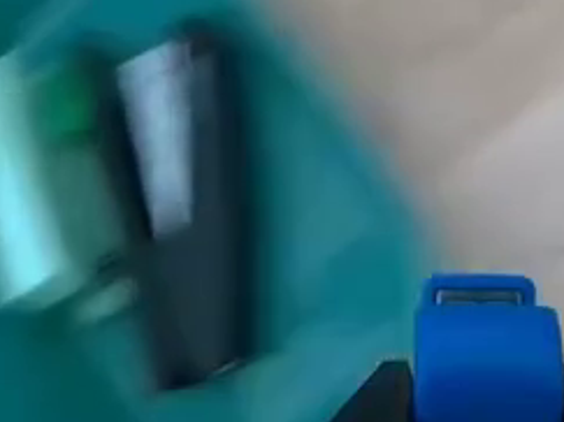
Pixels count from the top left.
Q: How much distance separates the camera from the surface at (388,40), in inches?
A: 13 inches
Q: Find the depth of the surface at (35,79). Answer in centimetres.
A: 35 centimetres
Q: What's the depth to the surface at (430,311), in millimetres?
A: 91 millimetres
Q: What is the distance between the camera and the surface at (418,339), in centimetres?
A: 9 centimetres
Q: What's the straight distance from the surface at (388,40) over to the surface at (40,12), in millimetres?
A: 173 millimetres
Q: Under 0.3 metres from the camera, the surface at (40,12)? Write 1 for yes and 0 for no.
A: 0
